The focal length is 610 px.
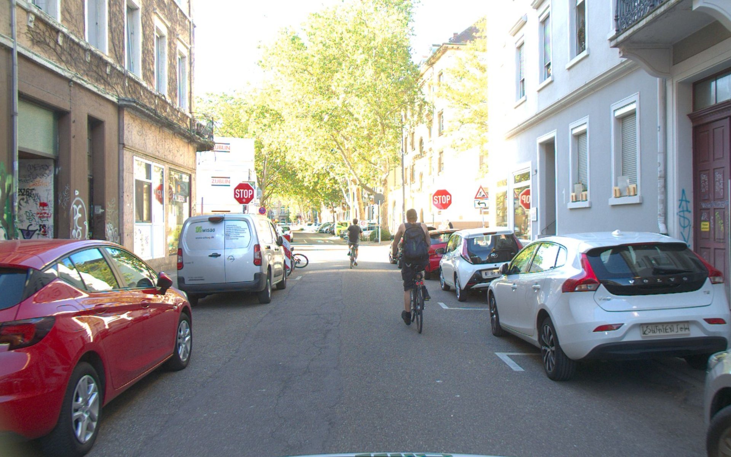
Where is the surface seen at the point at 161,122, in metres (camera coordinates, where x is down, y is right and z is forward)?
(-2.94, -6.35, 18.59)

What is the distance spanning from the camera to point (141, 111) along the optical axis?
16.7 m

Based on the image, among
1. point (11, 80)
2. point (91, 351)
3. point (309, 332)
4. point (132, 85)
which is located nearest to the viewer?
point (91, 351)

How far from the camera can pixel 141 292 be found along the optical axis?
562 cm

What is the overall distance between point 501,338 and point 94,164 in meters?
11.2

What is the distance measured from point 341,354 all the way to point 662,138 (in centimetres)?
758

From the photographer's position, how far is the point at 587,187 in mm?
15420

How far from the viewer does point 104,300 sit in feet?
15.6

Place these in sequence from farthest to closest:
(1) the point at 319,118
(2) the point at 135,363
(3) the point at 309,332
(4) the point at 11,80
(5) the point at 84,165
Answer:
(1) the point at 319,118
(5) the point at 84,165
(4) the point at 11,80
(3) the point at 309,332
(2) the point at 135,363

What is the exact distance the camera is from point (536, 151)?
19.3 meters

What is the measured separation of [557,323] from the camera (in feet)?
20.2

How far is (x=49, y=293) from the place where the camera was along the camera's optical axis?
4125 mm

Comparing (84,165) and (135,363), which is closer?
(135,363)

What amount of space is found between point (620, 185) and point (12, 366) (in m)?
12.5

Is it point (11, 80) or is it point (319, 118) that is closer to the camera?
point (11, 80)

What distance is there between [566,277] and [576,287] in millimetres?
254

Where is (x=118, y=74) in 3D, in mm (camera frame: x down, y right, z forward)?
(-3743, -6582, 16018)

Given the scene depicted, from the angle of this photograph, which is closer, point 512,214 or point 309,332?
point 309,332

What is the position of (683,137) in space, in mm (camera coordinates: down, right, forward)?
(-1490, 5569, 10970)

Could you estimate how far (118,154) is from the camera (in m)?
16.1

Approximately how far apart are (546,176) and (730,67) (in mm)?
9205

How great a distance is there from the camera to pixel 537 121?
1900 centimetres

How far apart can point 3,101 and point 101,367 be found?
809 centimetres
